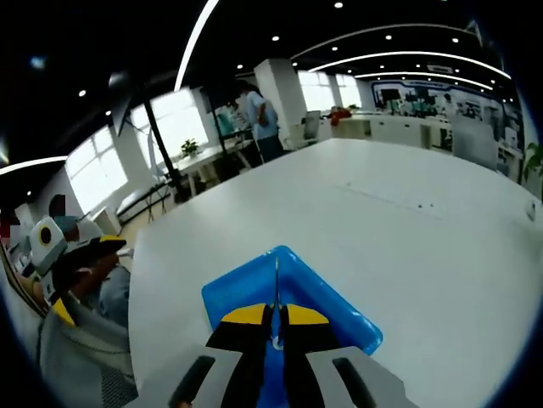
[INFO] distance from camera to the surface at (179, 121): 3297 millimeters
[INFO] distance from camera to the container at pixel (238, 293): 217 millimeters
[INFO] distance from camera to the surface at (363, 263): 229 millimeters
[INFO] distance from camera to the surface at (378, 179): 427 millimeters
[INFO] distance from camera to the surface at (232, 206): 507 millimeters
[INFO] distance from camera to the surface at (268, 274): 231 millimeters
